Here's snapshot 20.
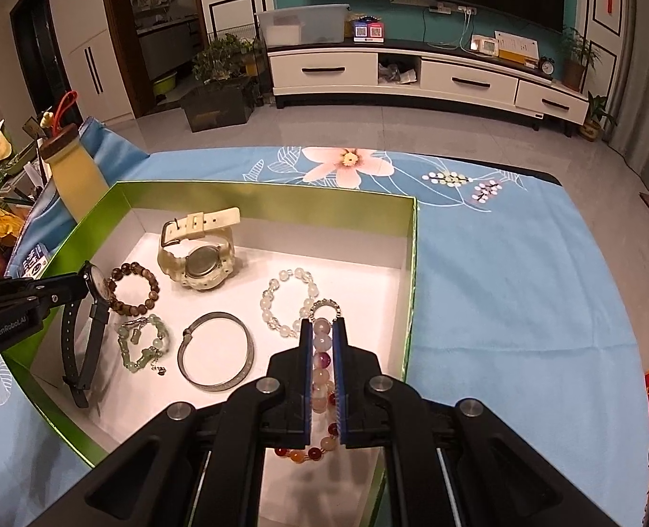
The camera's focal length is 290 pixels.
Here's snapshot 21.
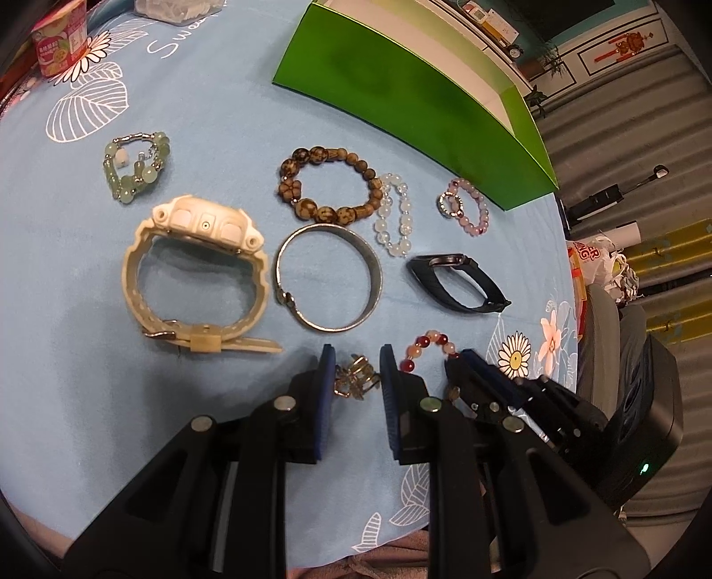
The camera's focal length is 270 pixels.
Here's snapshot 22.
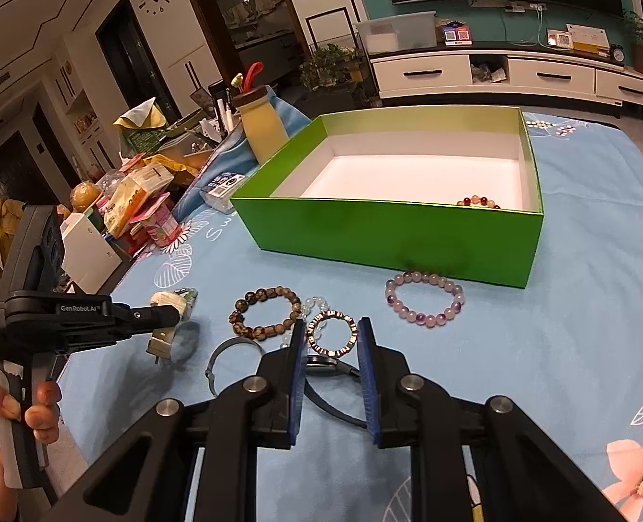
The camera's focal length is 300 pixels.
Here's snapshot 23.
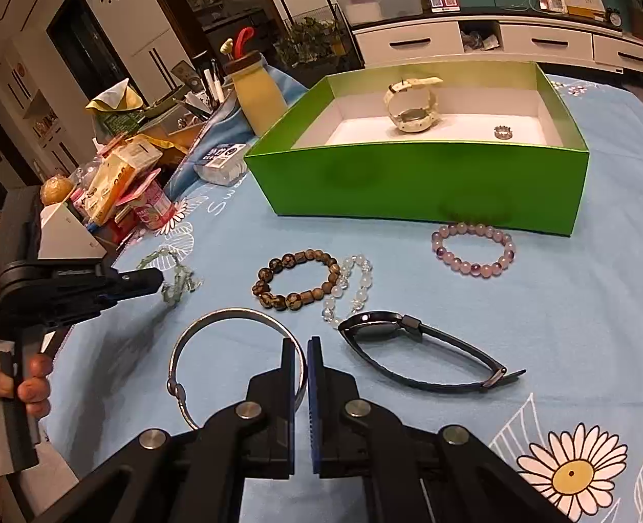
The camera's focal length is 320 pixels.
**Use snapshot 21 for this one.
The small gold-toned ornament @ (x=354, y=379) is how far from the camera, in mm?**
125 millimetres

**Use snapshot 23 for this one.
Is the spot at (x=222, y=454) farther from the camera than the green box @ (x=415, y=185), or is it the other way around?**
the green box @ (x=415, y=185)

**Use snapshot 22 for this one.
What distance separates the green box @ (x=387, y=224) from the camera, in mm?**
210 millimetres

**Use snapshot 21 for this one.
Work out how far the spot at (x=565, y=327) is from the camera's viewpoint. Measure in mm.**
336 millimetres

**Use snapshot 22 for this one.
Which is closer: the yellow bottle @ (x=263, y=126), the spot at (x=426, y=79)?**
the yellow bottle @ (x=263, y=126)

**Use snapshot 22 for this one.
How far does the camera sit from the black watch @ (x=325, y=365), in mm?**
183 millimetres

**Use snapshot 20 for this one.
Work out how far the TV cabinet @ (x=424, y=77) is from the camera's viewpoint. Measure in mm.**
1294 millimetres

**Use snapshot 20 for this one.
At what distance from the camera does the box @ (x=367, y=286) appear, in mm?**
220 millimetres

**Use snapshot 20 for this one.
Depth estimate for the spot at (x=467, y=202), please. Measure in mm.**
280 millimetres

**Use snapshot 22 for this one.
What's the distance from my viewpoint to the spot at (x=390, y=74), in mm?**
1499 millimetres

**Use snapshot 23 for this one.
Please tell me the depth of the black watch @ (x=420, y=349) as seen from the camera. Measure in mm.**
178 millimetres

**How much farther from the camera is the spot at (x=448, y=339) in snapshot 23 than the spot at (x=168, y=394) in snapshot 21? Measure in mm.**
62 millimetres

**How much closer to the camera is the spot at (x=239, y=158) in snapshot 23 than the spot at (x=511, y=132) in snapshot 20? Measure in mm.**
935 millimetres

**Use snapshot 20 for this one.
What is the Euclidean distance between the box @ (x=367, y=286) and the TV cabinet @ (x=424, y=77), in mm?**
1574 millimetres

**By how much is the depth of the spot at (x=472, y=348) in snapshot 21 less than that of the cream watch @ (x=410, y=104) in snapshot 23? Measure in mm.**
154 millimetres

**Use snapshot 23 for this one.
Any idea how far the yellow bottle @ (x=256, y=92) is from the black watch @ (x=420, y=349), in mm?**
429 millimetres

